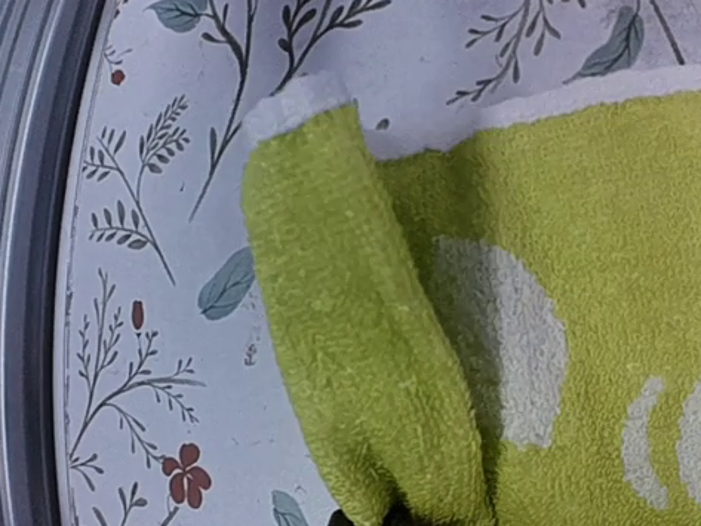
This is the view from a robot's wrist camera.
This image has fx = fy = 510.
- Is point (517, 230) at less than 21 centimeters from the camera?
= yes
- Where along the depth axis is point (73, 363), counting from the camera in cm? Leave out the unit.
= 15.2
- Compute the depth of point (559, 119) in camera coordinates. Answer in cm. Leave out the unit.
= 8.6
